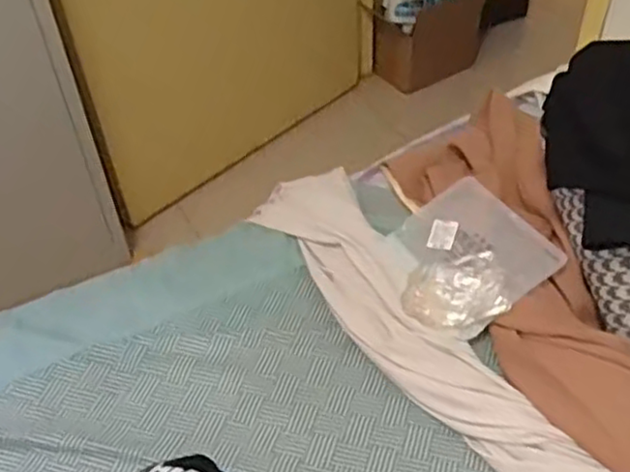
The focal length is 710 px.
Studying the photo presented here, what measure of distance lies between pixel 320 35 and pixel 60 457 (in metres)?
1.47

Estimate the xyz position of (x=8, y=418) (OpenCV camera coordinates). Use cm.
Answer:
(-31.3, 18.7, 74.5)

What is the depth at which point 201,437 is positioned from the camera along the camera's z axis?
0.71m

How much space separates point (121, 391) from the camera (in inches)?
29.68

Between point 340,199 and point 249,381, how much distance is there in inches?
10.88

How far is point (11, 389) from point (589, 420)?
59.3 centimetres

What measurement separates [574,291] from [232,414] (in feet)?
1.28

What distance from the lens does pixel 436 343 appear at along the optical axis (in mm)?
747

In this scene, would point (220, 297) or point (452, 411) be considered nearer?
point (452, 411)

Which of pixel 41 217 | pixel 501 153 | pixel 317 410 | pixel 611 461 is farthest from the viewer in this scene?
pixel 41 217

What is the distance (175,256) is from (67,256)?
32.52 inches

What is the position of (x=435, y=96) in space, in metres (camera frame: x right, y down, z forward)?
(0.350, -0.405, 2.041)

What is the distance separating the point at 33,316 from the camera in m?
0.85

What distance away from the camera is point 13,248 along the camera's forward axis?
1.52 metres

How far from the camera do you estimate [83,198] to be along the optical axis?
1.57 metres

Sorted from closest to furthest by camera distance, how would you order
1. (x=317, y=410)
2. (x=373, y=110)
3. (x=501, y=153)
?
(x=317, y=410) → (x=501, y=153) → (x=373, y=110)

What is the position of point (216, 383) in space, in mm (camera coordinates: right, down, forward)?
(-104, 155, 756)

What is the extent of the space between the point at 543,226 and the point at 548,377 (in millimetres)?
200

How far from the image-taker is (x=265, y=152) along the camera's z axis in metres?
1.90

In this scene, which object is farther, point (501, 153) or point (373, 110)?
point (373, 110)

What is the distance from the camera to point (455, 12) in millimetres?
1950

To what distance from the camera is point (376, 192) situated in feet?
3.02

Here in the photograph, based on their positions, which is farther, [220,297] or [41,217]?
[41,217]
